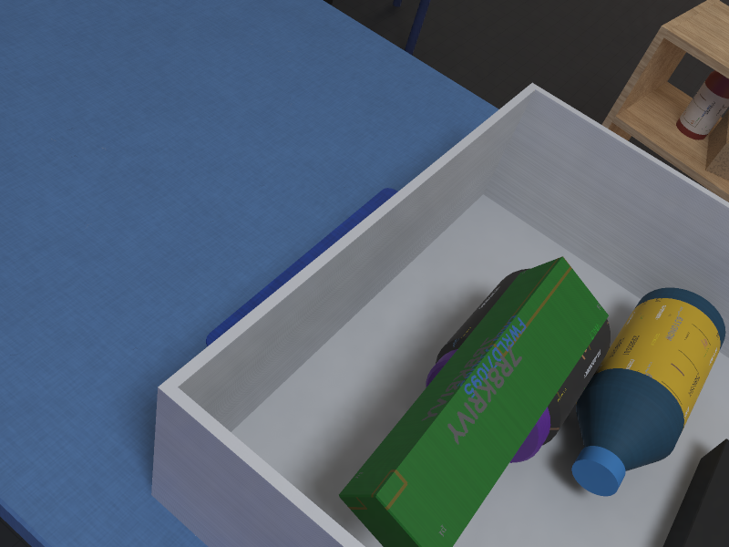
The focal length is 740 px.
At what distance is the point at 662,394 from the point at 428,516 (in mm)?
219

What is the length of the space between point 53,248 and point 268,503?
0.286m

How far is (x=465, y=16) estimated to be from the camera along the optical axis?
8.515 ft

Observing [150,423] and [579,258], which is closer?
[150,423]

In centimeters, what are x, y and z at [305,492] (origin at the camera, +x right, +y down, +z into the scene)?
(-3.6, 13.4, 44.8)

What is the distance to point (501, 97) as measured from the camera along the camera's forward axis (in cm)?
231.8

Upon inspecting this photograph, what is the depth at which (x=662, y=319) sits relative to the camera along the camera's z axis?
1.740ft

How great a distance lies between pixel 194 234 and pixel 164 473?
0.714 ft

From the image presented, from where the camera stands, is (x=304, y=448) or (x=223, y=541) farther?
(x=304, y=448)

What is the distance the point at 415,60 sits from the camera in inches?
31.40

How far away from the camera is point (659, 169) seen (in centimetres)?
56.2

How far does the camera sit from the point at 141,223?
0.558 meters

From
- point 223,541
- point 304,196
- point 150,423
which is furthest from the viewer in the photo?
point 304,196

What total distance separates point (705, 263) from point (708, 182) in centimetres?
103.0

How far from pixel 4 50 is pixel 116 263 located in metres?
0.262

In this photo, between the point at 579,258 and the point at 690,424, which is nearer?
the point at 690,424

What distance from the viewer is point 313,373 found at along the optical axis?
50.5cm

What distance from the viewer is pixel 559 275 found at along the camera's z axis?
420mm

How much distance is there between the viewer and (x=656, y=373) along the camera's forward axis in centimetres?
48.9

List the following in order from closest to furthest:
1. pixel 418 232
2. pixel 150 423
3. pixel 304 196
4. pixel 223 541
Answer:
pixel 223 541 < pixel 150 423 < pixel 418 232 < pixel 304 196

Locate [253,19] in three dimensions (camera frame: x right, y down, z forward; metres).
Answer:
(-0.116, -0.267, 0.773)

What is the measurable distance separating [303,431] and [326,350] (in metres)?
0.067

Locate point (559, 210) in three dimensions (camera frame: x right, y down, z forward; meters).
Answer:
(0.168, -0.055, 0.634)
